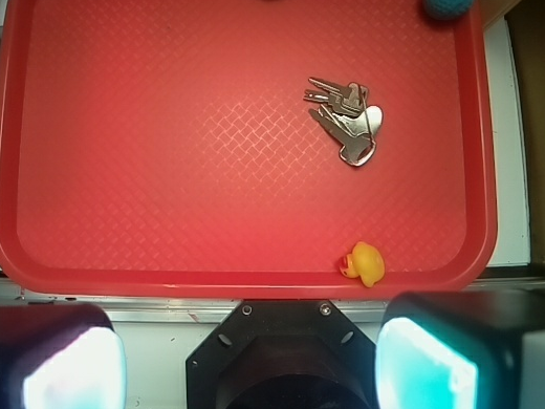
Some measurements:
Input: Tell me how far into the scene the small yellow duck at (365,262) sits, measured from the camera. Answer in m.
Output: 0.256
Input: Is the separation between pixel (268,50) and the camera under 0.1 m?
Output: no
Input: Work out how far the red tray at (8,154) is from the camera's viewpoint. Answer in m.
Output: 0.249
